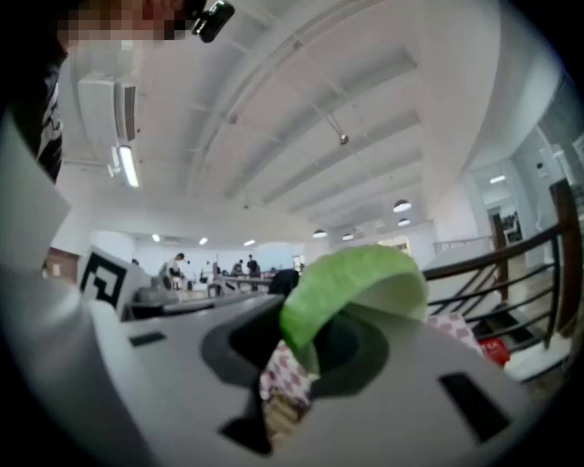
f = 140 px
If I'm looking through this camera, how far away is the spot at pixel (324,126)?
Roughly 2.39 metres.
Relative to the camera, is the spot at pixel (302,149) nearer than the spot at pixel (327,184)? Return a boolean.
True
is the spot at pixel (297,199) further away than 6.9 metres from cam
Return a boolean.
False
